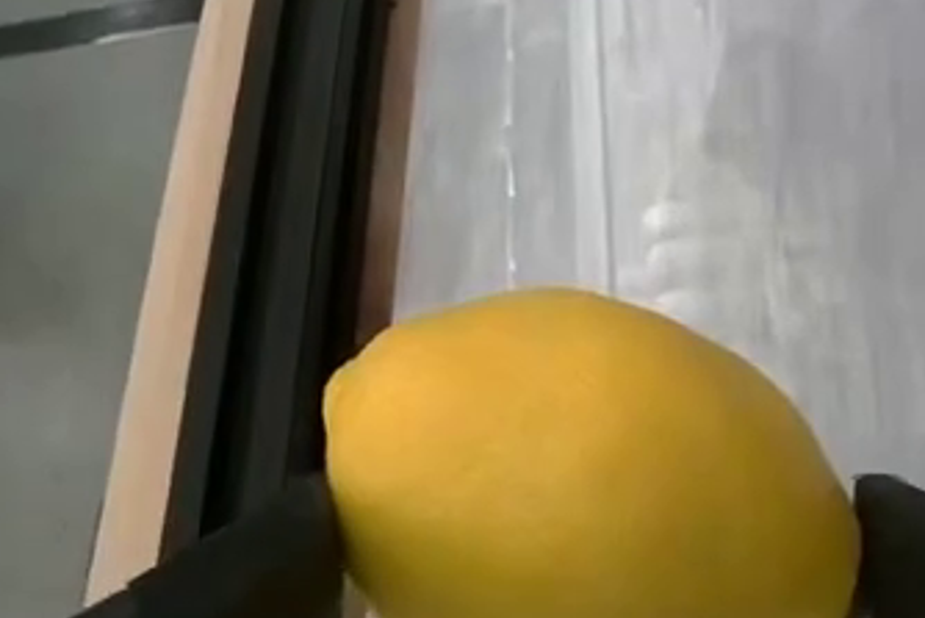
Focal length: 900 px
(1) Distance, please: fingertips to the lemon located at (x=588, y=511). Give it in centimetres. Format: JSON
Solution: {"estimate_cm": 1.9}
